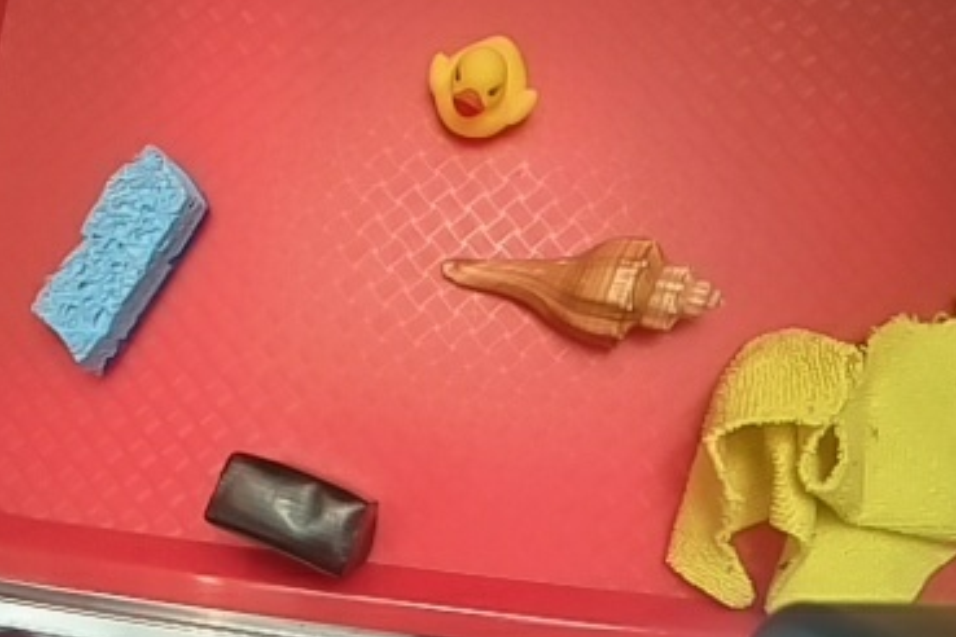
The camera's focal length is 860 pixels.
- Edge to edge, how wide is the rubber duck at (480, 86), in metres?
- 0.031 m
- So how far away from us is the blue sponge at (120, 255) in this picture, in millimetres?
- 271 mm
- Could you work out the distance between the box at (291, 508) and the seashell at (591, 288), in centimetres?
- 11.2 cm
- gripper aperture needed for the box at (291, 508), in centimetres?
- 2.3 cm
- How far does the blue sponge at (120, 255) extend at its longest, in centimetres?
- 6.8 cm
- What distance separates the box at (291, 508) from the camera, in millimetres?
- 237 mm
